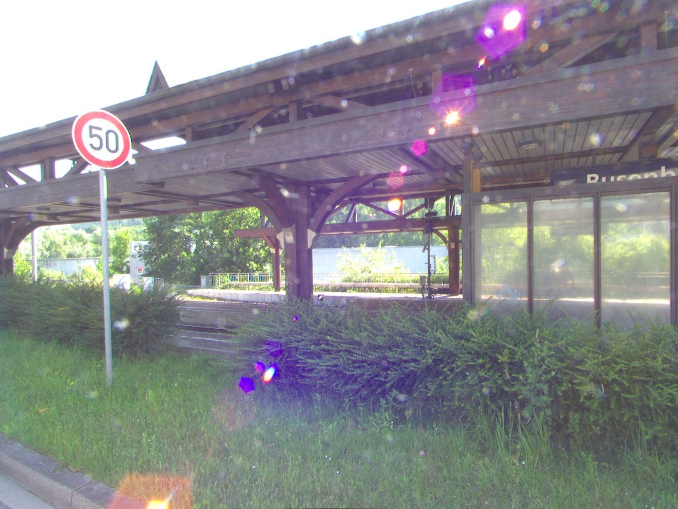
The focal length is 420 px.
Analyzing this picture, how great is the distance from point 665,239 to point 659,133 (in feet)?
5.29

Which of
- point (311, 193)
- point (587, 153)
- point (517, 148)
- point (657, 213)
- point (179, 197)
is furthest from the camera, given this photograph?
point (179, 197)

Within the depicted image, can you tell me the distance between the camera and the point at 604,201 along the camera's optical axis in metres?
4.04

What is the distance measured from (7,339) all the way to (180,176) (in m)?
4.48

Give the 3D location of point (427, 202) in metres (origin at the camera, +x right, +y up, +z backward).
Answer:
(3.76, 2.14, -17.83)

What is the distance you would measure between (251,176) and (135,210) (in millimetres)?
5082

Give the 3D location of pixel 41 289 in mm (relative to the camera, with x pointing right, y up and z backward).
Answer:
(-5099, -577, -7000)

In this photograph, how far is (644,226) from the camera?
3.91m

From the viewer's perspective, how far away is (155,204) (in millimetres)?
9257

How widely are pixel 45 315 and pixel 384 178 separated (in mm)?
5627

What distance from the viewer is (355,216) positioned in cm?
2156

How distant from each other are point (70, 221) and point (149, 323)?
8.76m

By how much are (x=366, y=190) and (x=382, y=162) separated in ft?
7.24

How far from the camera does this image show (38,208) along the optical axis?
30.3 ft

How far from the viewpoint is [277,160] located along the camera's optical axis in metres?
5.12

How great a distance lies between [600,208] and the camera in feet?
13.3

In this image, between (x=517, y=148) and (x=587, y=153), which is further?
(x=587, y=153)

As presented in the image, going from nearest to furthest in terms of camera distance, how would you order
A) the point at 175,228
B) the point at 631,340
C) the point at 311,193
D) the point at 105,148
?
the point at 631,340, the point at 105,148, the point at 311,193, the point at 175,228

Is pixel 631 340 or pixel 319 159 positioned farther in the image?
pixel 319 159

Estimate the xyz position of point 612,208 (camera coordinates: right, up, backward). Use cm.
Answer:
(261, 42, -404)

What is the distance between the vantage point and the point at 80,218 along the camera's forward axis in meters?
11.8

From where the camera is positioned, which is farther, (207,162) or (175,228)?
(175,228)

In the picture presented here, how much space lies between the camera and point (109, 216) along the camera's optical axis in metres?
11.5
